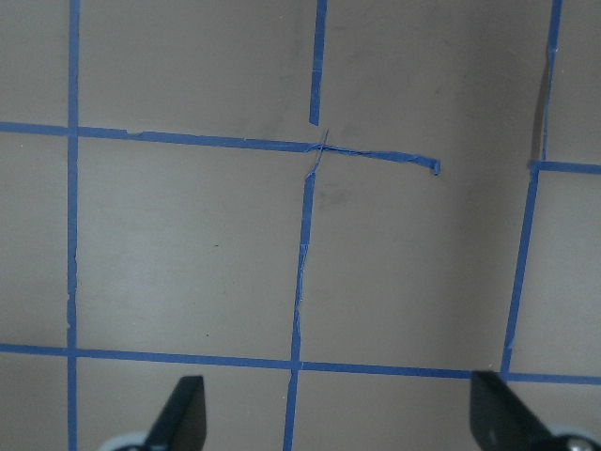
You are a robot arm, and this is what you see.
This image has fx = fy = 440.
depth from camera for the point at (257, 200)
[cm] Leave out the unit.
45.7

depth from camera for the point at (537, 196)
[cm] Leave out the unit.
46.4

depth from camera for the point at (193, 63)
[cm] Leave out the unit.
43.6

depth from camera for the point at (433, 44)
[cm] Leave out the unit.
43.9

